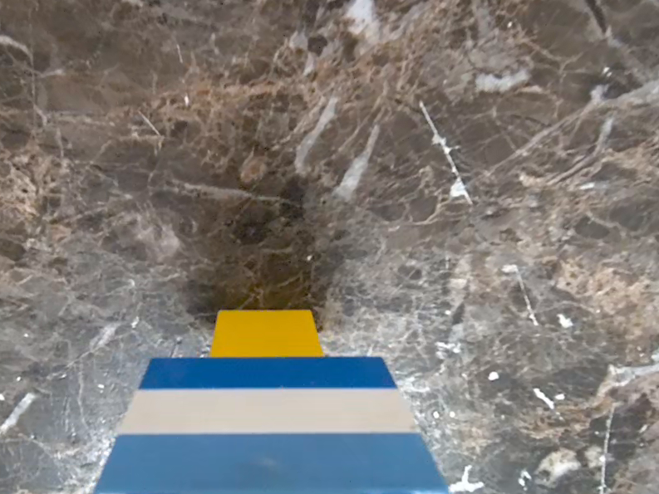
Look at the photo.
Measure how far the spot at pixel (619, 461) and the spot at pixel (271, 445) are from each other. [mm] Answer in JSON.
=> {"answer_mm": 166}
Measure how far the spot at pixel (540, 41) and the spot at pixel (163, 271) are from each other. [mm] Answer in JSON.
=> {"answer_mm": 134}
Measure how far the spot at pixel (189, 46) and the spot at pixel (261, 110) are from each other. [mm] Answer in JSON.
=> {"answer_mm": 28}
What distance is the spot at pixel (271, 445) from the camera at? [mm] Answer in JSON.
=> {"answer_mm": 108}
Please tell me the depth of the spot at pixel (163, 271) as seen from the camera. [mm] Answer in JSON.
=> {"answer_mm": 181}
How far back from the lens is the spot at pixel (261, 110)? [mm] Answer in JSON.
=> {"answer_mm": 176}
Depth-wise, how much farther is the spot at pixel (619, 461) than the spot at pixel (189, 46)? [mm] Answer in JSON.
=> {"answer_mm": 50}
